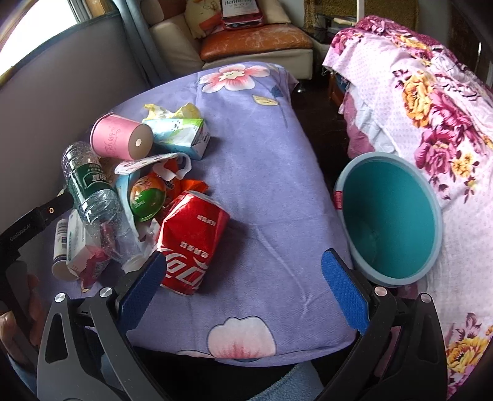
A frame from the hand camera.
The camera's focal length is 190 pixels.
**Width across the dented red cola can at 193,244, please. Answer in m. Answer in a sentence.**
A gripper closing on the dented red cola can at 193,244 needs an opening of about 0.055 meters.

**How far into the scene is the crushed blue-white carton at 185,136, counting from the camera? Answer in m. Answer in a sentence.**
The z-distance from the camera to the crushed blue-white carton at 185,136 is 0.244 meters.

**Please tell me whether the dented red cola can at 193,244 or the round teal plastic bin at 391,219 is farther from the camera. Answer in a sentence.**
Of the dented red cola can at 193,244 and the round teal plastic bin at 391,219, the one sitting further away is the round teal plastic bin.

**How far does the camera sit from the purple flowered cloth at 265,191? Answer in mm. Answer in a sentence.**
From the lens, the purple flowered cloth at 265,191 is about 225 millimeters away.

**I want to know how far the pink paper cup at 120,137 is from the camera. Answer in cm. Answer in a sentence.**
From where the picture was taken, the pink paper cup at 120,137 is about 20.3 centimeters away.

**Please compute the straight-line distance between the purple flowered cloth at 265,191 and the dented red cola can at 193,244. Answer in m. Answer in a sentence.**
The direct distance between the purple flowered cloth at 265,191 and the dented red cola can at 193,244 works out to 0.106 meters.

